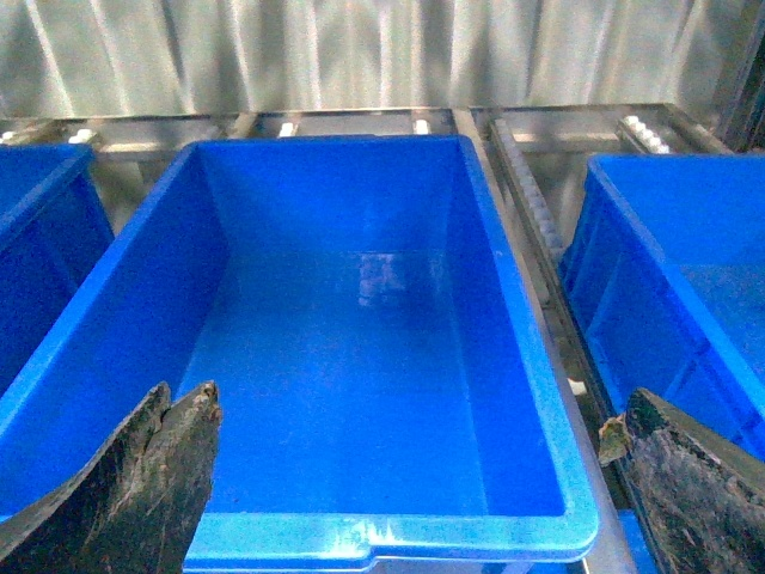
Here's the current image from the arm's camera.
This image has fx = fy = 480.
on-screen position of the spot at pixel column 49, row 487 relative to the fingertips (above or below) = below
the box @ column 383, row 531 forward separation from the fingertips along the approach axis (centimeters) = 6.3
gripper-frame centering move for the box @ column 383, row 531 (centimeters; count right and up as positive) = (-0.8, -14.3)
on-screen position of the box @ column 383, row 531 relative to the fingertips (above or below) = below
